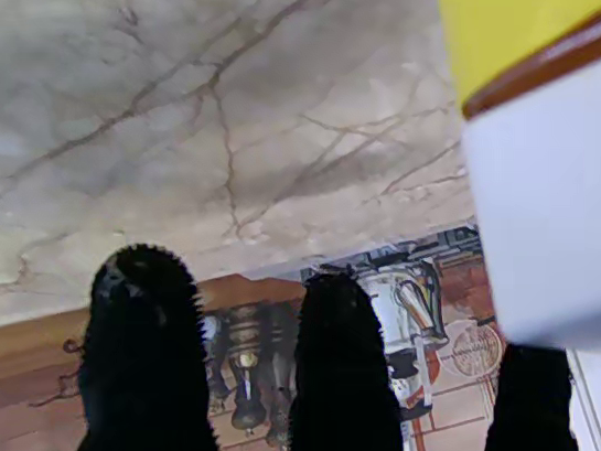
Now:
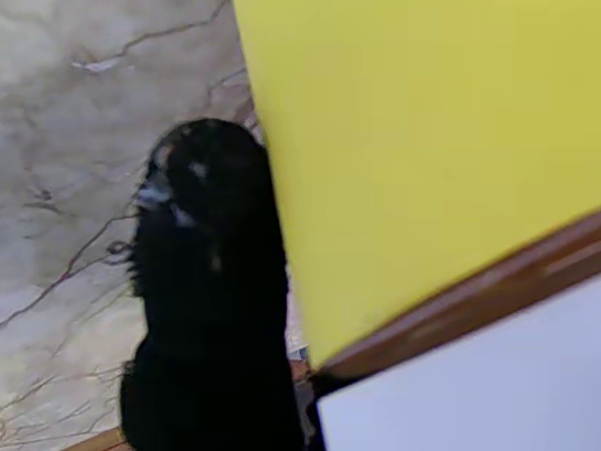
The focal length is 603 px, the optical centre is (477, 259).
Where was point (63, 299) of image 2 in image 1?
[120, 138]
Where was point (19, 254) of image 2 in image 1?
[92, 77]
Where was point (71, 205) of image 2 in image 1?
[152, 36]
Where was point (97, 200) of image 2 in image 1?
[178, 37]
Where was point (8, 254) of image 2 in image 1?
[82, 75]
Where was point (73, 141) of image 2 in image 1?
out of view
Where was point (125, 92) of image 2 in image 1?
out of view
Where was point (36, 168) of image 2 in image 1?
out of view
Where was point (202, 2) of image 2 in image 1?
out of view
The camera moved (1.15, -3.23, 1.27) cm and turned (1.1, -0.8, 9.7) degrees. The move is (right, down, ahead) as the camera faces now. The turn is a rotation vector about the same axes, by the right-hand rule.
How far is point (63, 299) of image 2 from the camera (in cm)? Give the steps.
In image 1: (120, 138)
Lens distortion: small
Without the rotation = (120, 138) rotated by (-1.1, 0.8, -9.7) degrees = (118, 211)
Disparity in y = 211 - 299 = -88 px
Pixels from centre = 211 - 259 = -48 px
Depth = (focal length * move down - pixels from centre * move ahead) / disparity = (603 * (-3.23) - (-48) * 1.27) / (-88) = (-1947.69 - (-60.96)) / (-88) = -1886.73 / (-88) = 21.4 cm
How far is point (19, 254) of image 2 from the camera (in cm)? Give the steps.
In image 1: (92, 77)
Lens distortion: small
Without the rotation = (92, 77) rotated by (-1.1, 0.8, -9.7) degrees = (82, 157)
Disparity in y = 157 - 254 = -97 px
Pixels from centre = 157 - 259 = -102 px
Depth = (focal length * move down - pixels from centre * move ahead) / disparity = (603 * (-3.23) - (-102) * 1.27) / (-97) = (-1947.69 - (-129.54)) / (-97) = -1818.15 / (-97) = 18.7 cm
